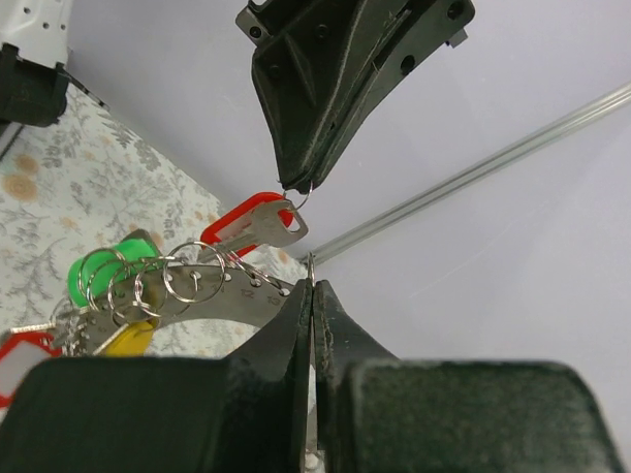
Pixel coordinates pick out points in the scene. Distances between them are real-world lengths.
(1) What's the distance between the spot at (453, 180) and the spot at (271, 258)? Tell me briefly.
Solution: My estimate is 18.8 in.
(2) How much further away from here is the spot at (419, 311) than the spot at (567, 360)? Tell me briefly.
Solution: About 8.2 in further away.
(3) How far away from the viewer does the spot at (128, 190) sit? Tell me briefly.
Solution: I'd say 25.5 in.
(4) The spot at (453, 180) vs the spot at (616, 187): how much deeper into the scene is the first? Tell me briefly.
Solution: Just about 8.0 in.
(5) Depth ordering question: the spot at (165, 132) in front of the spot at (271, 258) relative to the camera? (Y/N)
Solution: Y.
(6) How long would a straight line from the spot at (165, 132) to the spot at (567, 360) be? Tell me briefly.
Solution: Best guess: 33.5 in.
